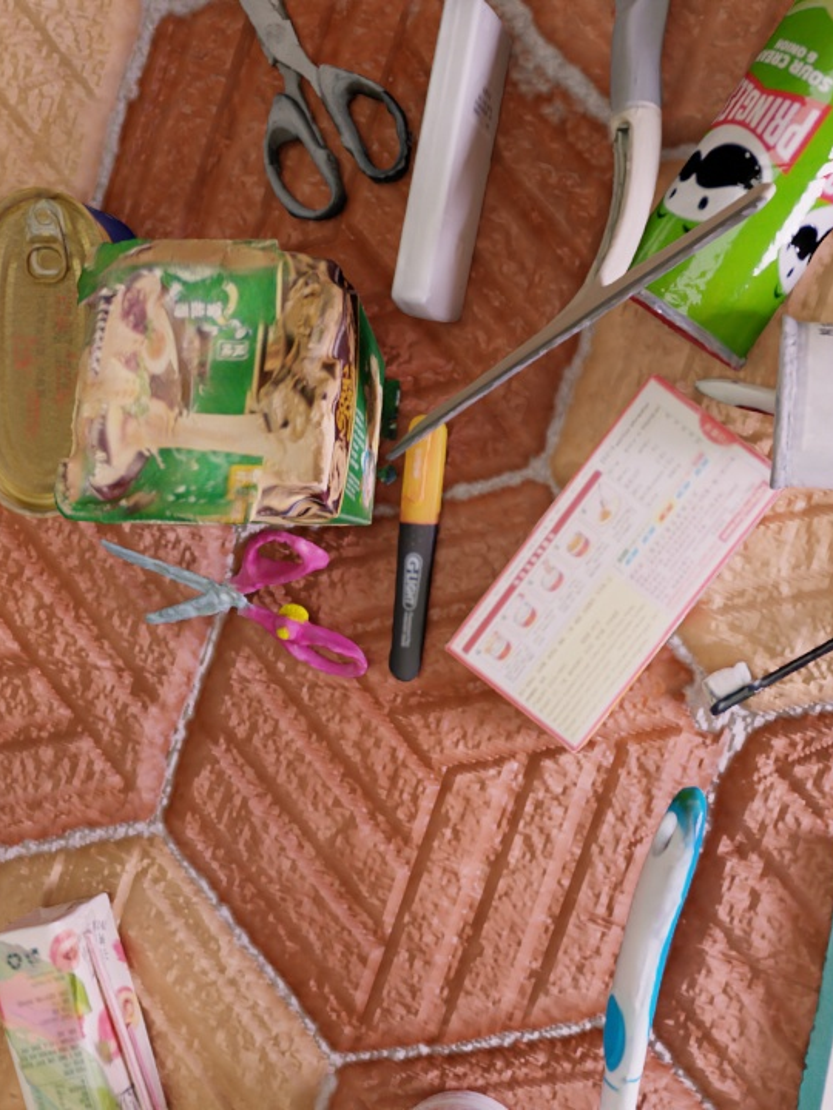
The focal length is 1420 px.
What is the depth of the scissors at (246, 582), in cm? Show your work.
Edges: (102, 542), (365, 670)
Real span across the view ~ 13.2 cm
Apparent span = sqrt((365 - 102)**2 + (670 - 542)**2) = 292 px
Depth = focal length * real span / apparent span = 1420 * 13.2 / 292 = 64.2 cm
